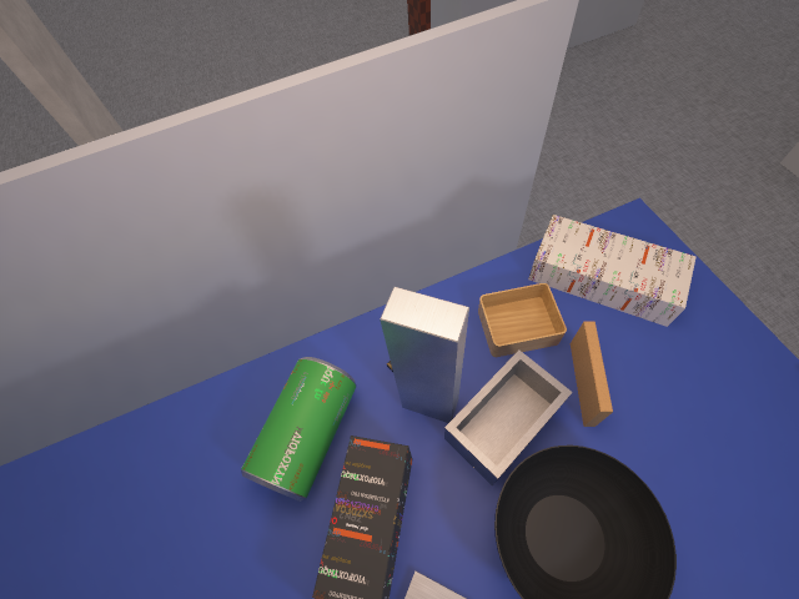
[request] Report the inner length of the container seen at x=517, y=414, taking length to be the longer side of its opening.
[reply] Approximately 3.7 inches
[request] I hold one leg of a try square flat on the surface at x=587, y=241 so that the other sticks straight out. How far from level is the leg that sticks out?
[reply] Approximately 90°
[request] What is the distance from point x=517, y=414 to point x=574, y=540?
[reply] Approximately 4.6 inches
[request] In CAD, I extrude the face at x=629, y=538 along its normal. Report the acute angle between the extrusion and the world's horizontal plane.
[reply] Approximately 39°
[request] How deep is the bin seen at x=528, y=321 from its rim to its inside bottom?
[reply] Approximately 1.1 inches
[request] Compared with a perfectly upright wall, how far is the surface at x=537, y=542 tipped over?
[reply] Approximately 90°
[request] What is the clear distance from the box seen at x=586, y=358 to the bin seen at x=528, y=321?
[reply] Approximately 0.4 inches
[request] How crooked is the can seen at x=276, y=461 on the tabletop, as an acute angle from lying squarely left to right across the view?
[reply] Approximately 69°
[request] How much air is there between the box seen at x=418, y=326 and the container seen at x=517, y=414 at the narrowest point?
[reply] Approximately 0.2 inches
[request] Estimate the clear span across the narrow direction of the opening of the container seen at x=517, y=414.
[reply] Approximately 1.9 inches
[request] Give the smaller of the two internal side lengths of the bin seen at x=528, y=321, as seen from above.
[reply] Approximately 2.4 inches
